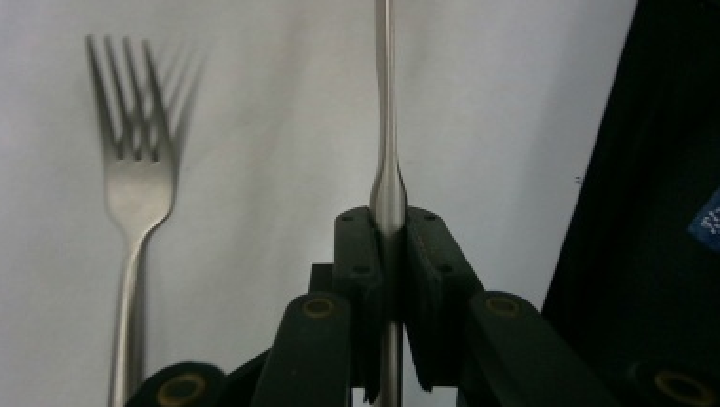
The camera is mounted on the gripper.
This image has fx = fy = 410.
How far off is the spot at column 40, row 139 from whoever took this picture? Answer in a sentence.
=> The z-distance from the camera to the spot at column 40, row 139 is 14.0 cm.
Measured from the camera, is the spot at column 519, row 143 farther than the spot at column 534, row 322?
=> yes
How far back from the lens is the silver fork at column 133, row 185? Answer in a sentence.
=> From where the picture was taken, the silver fork at column 133, row 185 is about 14.3 cm away.
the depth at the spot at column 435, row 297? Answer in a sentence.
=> The depth of the spot at column 435, row 297 is 7.2 cm.
